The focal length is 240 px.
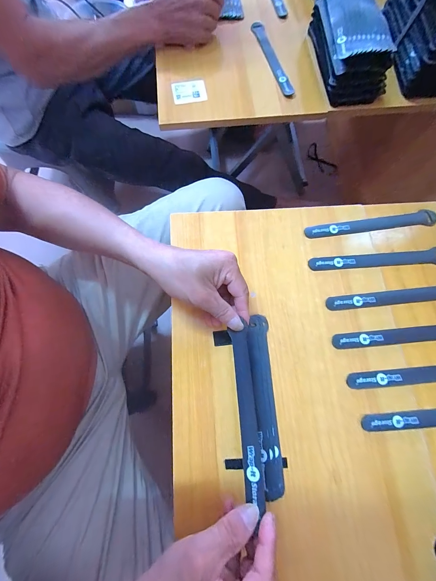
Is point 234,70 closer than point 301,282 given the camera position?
No

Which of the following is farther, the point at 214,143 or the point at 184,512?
the point at 214,143

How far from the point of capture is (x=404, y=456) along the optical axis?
0.302 m

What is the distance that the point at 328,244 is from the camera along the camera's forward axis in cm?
35.6

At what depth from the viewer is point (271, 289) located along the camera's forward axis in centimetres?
34.2

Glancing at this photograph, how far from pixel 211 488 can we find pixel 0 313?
0.961ft

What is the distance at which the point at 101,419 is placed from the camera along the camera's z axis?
1.271ft

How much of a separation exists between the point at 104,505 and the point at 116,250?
1.169 ft

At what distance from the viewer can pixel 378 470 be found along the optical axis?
297 mm

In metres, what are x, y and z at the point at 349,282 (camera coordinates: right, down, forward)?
(0.183, -0.014, 0.345)

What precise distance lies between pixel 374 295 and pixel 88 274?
16.80 inches

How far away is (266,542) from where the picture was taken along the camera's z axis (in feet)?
0.719

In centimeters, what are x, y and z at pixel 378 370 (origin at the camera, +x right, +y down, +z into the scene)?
(20.2, 9.9, 32.0)

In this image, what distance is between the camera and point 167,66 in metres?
0.462

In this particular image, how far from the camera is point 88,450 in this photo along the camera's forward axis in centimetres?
36.4

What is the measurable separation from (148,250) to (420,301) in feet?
1.213

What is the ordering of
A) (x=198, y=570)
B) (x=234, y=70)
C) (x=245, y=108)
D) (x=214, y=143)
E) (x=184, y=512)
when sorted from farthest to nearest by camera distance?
(x=214, y=143), (x=245, y=108), (x=234, y=70), (x=184, y=512), (x=198, y=570)

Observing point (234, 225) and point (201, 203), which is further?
point (201, 203)

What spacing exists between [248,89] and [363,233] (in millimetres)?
411

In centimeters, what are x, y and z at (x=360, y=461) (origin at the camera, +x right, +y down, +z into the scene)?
(16.4, 19.7, 29.9)

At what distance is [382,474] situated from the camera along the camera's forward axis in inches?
11.68

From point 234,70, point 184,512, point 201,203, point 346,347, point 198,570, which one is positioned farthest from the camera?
point 234,70

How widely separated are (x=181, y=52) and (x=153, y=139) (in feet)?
0.776
